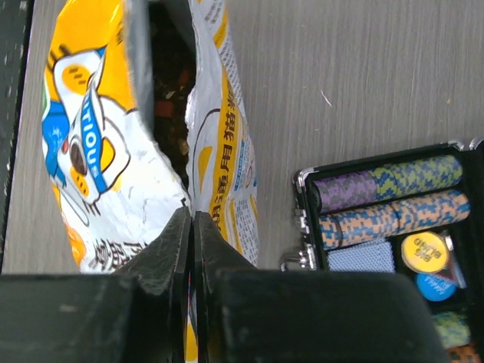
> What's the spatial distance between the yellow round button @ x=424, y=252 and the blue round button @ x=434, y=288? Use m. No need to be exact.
0.05 meters.
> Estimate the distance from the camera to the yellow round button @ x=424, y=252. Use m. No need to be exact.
0.40 meters.
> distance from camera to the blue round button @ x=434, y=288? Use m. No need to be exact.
0.41 meters.
